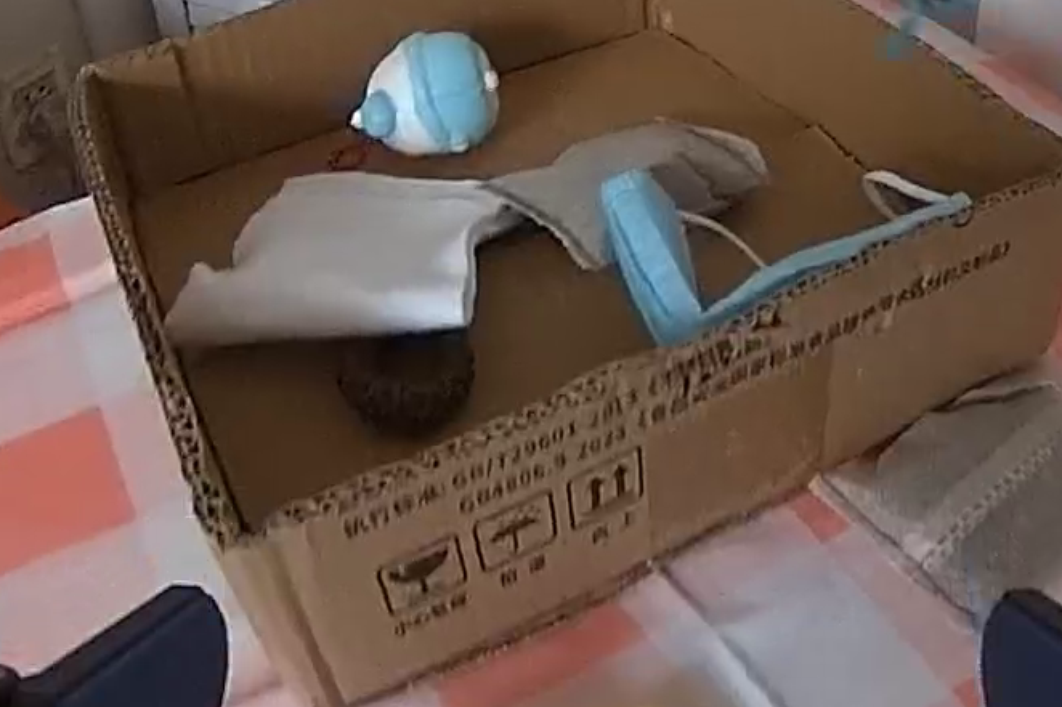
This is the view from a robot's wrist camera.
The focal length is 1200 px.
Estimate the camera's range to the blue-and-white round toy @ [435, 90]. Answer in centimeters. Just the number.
40.8
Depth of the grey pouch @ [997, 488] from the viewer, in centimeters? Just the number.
30.4
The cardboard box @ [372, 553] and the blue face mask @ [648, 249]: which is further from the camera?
blue face mask
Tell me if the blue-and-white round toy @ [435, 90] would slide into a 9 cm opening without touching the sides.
yes
